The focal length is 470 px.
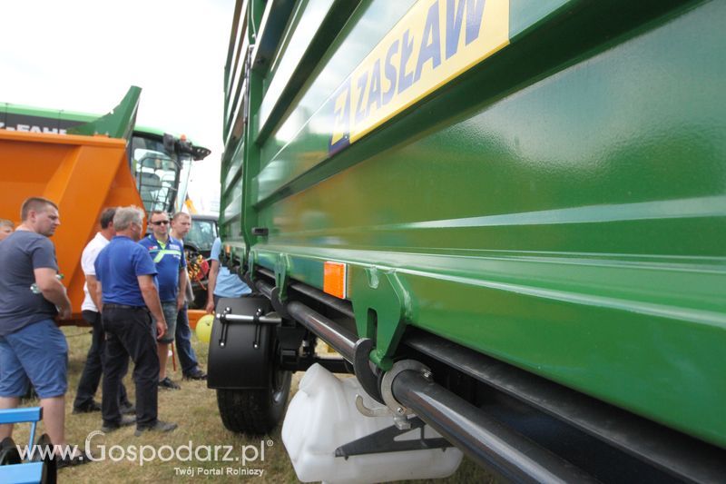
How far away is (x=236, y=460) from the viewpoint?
306 centimetres

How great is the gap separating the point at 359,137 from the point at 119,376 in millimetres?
3378

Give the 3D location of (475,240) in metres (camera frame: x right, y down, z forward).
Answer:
(0.19, 0.00, 0.82)

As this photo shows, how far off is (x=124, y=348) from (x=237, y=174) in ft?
5.31

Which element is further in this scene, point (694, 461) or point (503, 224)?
point (503, 224)

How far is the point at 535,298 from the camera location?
572mm

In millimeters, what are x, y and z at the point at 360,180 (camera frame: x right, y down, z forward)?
(-6, -173, 1332)

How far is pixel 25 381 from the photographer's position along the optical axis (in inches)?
122

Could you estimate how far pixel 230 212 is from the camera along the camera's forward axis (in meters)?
4.13

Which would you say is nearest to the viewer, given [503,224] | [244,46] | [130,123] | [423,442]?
[503,224]

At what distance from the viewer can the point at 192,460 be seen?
313 cm

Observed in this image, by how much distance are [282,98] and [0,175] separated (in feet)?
12.9

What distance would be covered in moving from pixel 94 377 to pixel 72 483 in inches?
51.2

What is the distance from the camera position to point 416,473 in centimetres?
172

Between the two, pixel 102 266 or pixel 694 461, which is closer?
pixel 694 461

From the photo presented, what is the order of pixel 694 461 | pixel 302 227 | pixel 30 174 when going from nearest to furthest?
pixel 694 461
pixel 302 227
pixel 30 174

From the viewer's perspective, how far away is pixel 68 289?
4.61 m

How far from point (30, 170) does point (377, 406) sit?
4551 millimetres

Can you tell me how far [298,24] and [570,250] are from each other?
1.67 meters

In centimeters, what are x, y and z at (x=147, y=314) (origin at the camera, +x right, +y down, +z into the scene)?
(-166, 56, 365)

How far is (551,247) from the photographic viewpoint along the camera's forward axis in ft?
2.14

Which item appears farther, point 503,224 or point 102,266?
point 102,266

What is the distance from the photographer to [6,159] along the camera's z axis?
4.47 m
